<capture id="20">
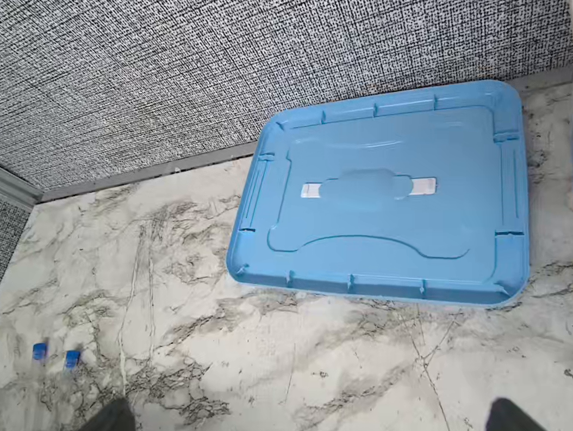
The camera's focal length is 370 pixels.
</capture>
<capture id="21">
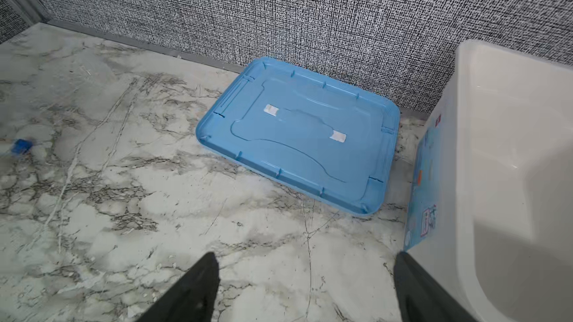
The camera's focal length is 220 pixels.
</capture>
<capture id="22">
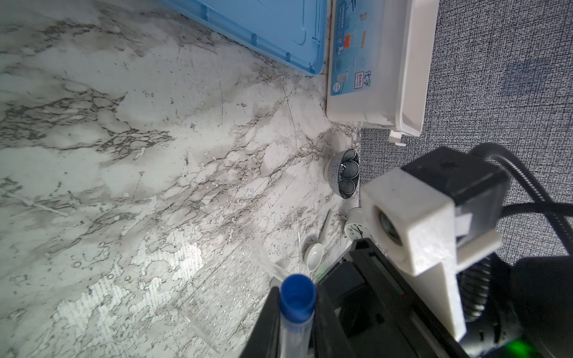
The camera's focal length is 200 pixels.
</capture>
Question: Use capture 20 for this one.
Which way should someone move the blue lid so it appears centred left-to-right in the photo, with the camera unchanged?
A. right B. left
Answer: B

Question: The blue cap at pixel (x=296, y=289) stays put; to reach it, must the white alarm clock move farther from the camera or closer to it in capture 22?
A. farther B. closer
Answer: B

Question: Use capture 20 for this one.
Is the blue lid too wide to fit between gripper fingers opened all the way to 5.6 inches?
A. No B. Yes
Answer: B

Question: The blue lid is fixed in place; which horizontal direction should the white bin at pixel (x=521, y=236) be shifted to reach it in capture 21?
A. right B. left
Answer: B

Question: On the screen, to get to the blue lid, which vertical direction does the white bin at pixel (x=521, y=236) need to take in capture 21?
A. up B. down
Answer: A

